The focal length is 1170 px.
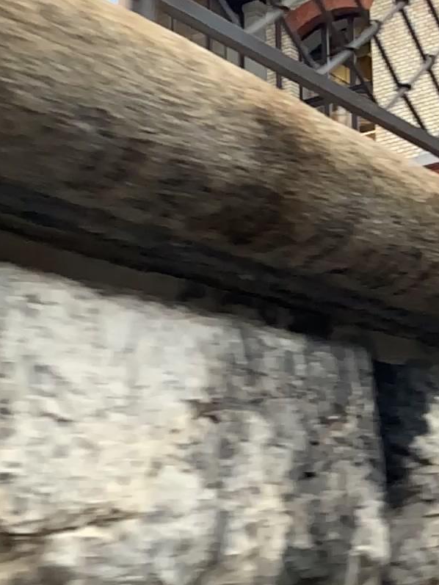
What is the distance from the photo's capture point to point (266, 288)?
1492mm

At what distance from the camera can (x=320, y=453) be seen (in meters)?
1.43

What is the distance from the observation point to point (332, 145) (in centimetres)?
130

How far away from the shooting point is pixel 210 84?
3.76ft

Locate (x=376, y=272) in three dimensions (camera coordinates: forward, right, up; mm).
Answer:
(1486, 200, 25)

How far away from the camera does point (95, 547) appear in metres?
1.11

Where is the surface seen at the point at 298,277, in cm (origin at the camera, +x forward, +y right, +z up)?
(147, 10, 2)

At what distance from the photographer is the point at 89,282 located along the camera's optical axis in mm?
1249

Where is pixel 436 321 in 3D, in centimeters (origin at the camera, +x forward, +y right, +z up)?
(172, 32, -4)

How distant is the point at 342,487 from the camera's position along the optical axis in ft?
4.77

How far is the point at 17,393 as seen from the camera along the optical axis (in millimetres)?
1059

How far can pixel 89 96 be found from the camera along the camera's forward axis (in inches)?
40.1
